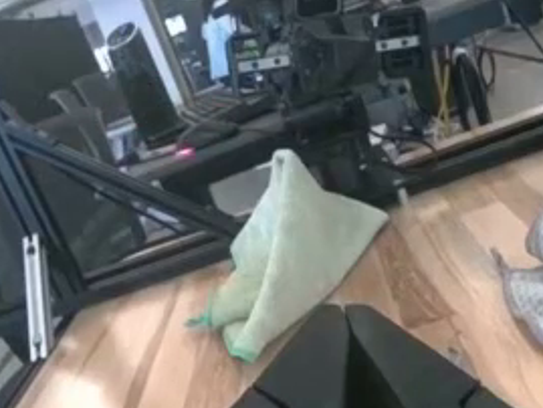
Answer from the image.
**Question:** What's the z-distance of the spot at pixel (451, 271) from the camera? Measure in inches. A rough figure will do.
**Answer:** It's roughly 22 in from the lens.

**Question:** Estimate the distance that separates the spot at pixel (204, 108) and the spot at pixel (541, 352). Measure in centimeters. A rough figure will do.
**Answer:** Approximately 101 cm.

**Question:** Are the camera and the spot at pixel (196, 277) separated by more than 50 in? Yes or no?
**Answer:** No.

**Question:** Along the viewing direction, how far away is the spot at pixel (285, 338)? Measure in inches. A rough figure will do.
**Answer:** Somewhere near 21 in.

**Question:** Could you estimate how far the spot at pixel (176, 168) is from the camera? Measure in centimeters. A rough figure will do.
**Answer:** It's about 115 cm away.

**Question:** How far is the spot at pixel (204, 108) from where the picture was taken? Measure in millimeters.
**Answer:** Approximately 1321 mm.

